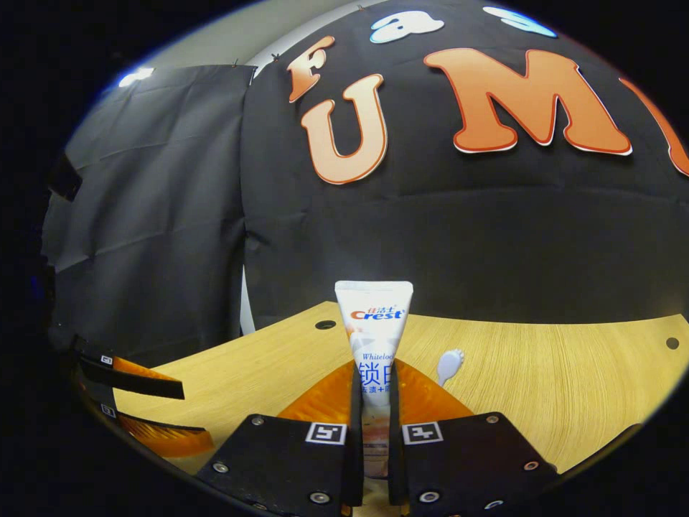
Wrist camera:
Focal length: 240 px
farther target (the brush at pixel (449,362), pixel (453,161)): pixel (453,161)
the paste at pixel (373,322) depth (cm): 13.5
distance from pixel (358,433) to the brush at pixel (449,362) (cm): 11.5
distance from camera to pixel (358,433) (cm): 6.4
direct distance the paste at pixel (373,322)–pixel (403,172) (cm): 46.9
Euclidean pixel (453,161)–pixel (185,258) (cm): 97.0
